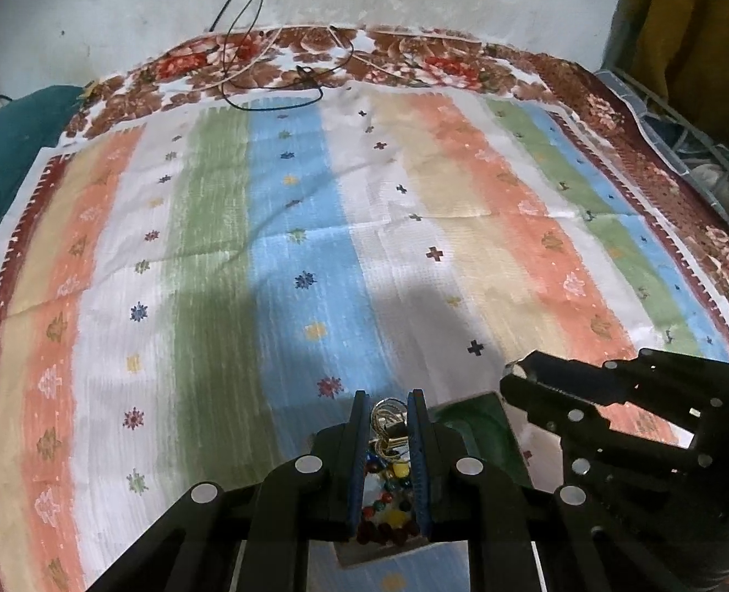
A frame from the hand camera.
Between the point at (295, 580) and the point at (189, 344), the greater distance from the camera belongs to the point at (189, 344).
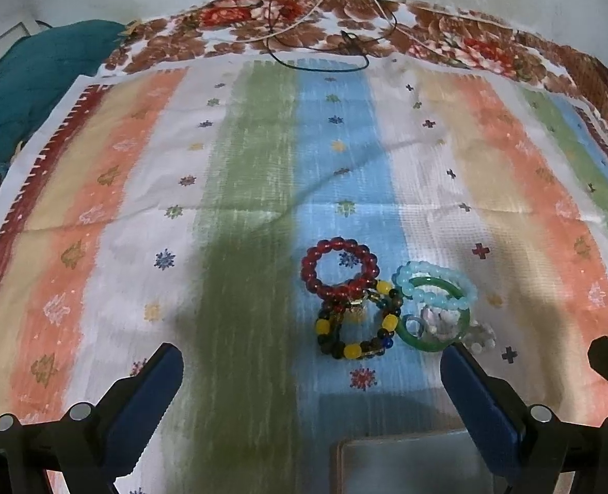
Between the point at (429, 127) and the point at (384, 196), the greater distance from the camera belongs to the point at (429, 127).
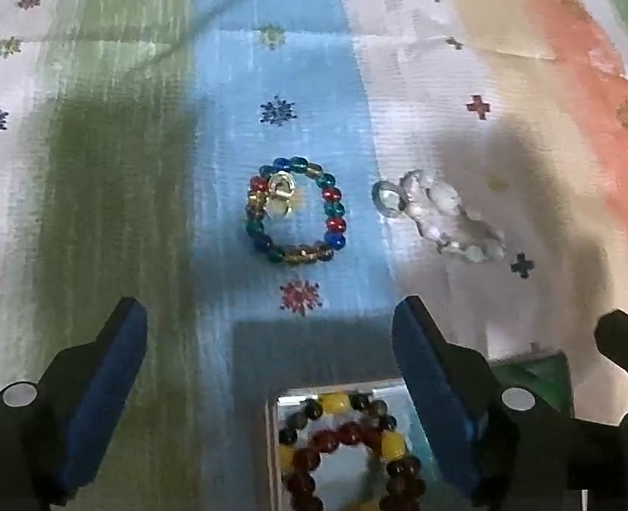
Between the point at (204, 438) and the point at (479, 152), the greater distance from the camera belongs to the point at (479, 152).
